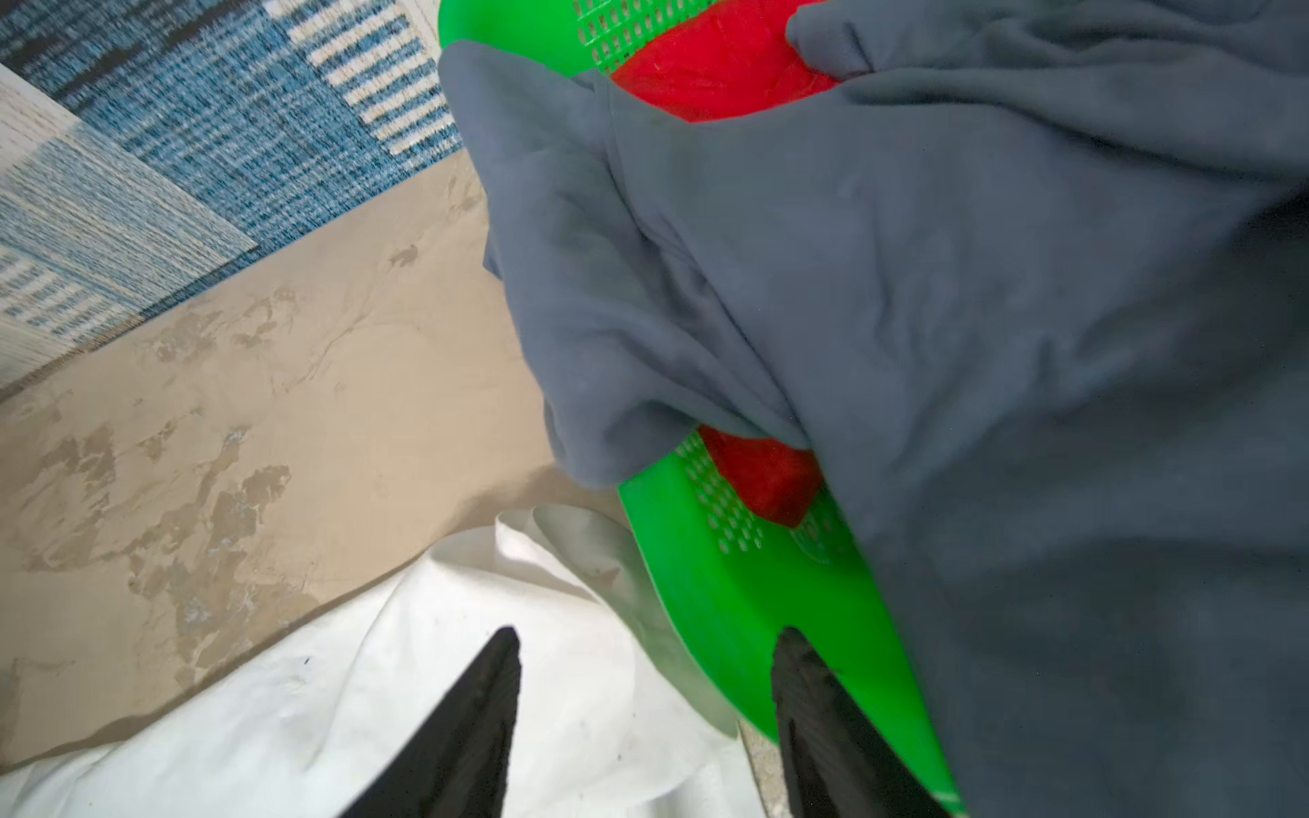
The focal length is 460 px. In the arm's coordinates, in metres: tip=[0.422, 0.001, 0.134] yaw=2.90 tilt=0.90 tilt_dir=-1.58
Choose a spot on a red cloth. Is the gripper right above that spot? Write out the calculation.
Red cloth: at (716, 69)
Going straight down, the gripper lands at: (718, 640)
Gap right in the picture: about 0.023 m
Gap up in the picture: about 0.277 m
Picture right, in the arm's axes = (cos(yaw), sin(yaw)) = (cos(2.90), sin(2.90)) = (-0.971, 0.239)
Picture up, in the arm's axes = (-sin(yaw), cos(yaw)) = (-0.239, -0.971)
Move = gap right * picture right + gap up * picture up = 0.023 * (-0.971, 0.239) + 0.277 * (-0.239, -0.971) = (-0.089, -0.263) m
Target = tip + move = (0.422, 0.001) + (-0.089, -0.263) = (0.333, -0.262) m
Distance to move = sqrt((-0.089)^2 + (-0.263)^2) = 0.278 m
Lined up (within 0.02 m)? 0.278 >= 0.02, so no
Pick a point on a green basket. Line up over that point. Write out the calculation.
Green basket: at (747, 577)
Going straight down, the gripper lands at: (718, 640)
Gap right in the picture: about 0.020 m
Gap up in the picture: about 0.018 m
Picture right, in the arm's axes = (cos(yaw), sin(yaw)) = (cos(2.90), sin(2.90)) = (-0.971, 0.239)
Picture up, in the arm's axes = (-sin(yaw), cos(yaw)) = (-0.239, -0.971)
Move = gap right * picture right + gap up * picture up = 0.020 * (-0.971, 0.239) + 0.018 * (-0.239, -0.971) = (-0.024, -0.013) m
Target = tip + move = (0.422, 0.001) + (-0.024, -0.013) = (0.398, -0.012) m
Distance to move = sqrt((-0.024)^2 + (-0.013)^2) = 0.027 m
Lined up already (within 0.02 m)? 0.027 >= 0.02, so no
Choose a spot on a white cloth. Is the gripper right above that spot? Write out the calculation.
White cloth: at (288, 737)
Going straight down, the gripper lands at: (718, 640)
Gap right in the picture: about -0.211 m
Gap up in the picture: about -0.041 m
Picture right, in the arm's axes = (cos(yaw), sin(yaw)) = (cos(2.90), sin(2.90)) = (-0.971, 0.239)
Picture up, in the arm's axes = (-sin(yaw), cos(yaw)) = (-0.239, -0.971)
Move = gap right * picture right + gap up * picture up = -0.211 * (-0.971, 0.239) + (-0.041) * (-0.239, -0.971) = (0.215, -0.011) m
Target = tip + move = (0.422, 0.001) + (0.215, -0.011) = (0.637, -0.010) m
Distance to move = sqrt(0.215^2 + (-0.011)^2) = 0.215 m
Lined up (within 0.02 m)? 0.215 >= 0.02, so no
